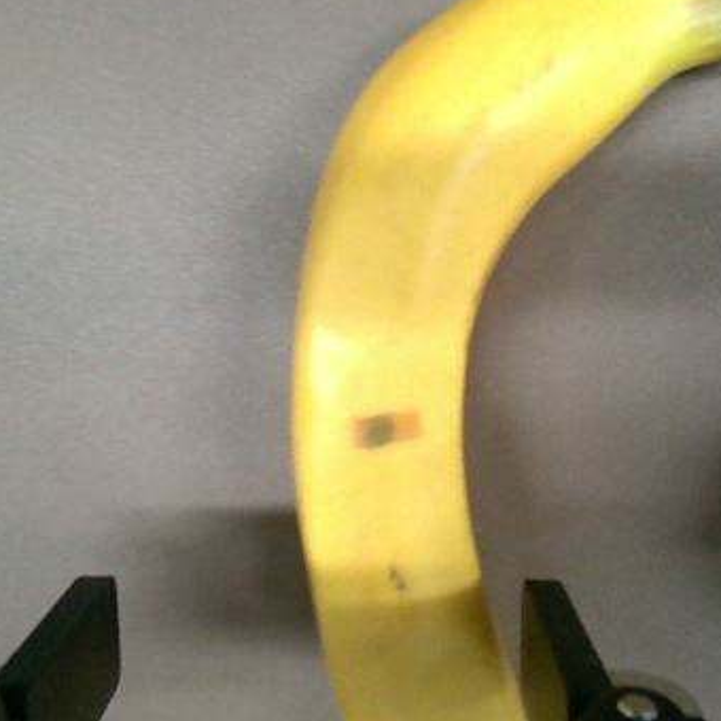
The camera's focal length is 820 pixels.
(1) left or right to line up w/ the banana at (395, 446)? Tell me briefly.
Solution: Right, judging by the image.
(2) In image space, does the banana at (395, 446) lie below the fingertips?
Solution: No.
